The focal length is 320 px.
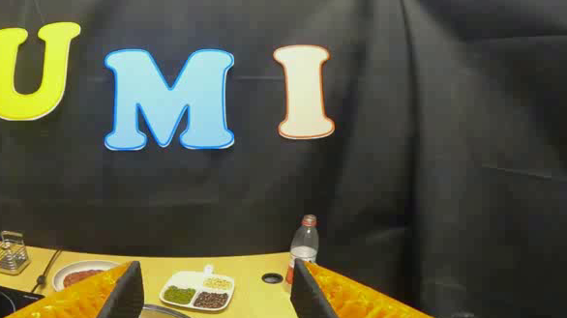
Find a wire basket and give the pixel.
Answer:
(12, 251)

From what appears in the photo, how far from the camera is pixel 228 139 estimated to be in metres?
0.827

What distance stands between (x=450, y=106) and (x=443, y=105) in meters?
0.022

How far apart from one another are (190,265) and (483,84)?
3.147ft

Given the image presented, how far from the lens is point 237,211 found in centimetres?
86.2

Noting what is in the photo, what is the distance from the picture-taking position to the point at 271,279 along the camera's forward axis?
728 mm

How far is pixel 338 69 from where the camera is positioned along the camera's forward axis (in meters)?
0.890

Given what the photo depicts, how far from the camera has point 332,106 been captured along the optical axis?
90.2 centimetres

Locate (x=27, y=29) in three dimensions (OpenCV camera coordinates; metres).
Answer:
(-0.700, -0.412, 0.574)

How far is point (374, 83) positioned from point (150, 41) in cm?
66.2

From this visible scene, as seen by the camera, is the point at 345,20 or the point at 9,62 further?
the point at 345,20

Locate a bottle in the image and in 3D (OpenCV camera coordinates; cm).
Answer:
(303, 246), at (4.9, 21.6, 65.2)

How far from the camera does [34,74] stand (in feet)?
2.000

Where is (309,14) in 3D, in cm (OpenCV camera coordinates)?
(9.6, -48.5, 84.3)

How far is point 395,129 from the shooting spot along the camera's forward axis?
889 millimetres

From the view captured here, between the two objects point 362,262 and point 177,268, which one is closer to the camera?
point 177,268

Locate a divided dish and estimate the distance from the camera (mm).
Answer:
(198, 291), 629 mm

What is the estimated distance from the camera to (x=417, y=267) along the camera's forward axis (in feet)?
2.604

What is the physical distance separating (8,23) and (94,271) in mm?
838
